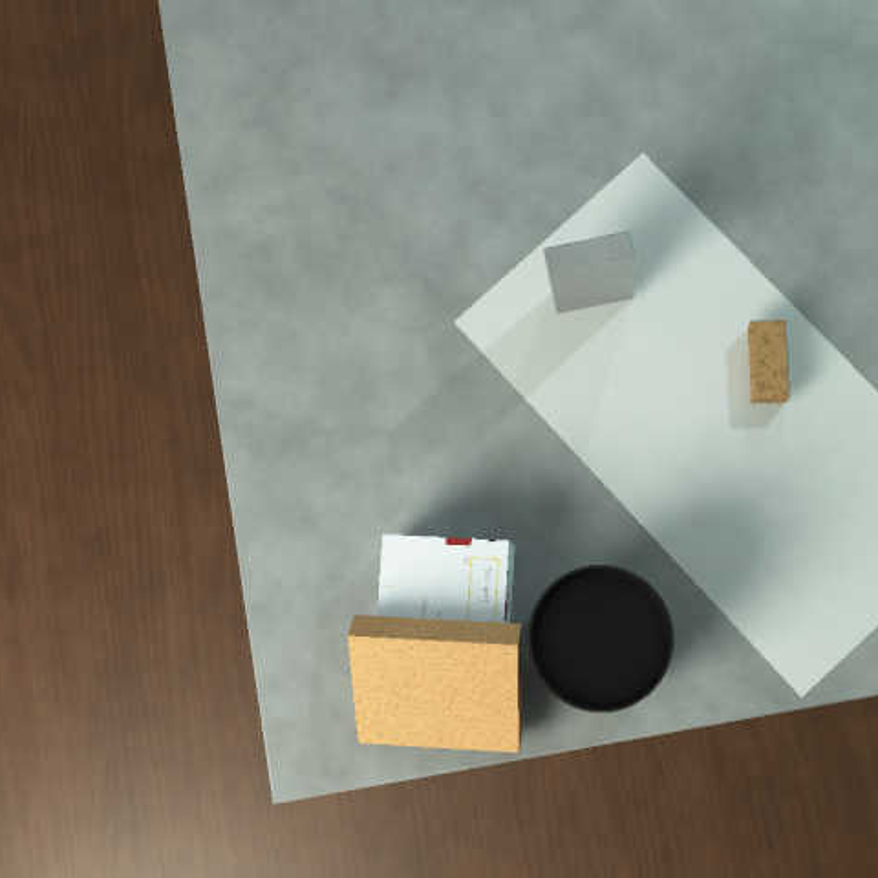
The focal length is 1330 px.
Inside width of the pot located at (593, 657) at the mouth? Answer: about 0.10m
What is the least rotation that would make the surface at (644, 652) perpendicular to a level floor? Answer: about 90°
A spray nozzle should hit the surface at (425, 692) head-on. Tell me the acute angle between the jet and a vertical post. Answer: about 40°
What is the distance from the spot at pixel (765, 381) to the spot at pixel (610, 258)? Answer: about 0.16m
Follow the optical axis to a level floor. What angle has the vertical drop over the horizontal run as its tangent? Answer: about 78°
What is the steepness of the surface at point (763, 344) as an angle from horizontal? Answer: about 0°
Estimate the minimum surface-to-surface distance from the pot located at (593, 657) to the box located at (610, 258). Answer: about 0.20m
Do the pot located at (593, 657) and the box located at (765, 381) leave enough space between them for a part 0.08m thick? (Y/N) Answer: Y
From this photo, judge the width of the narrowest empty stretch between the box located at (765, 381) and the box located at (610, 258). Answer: about 0.09m
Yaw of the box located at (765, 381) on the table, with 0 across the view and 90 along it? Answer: about 89°
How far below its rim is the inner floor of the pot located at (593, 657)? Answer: about 0.07m
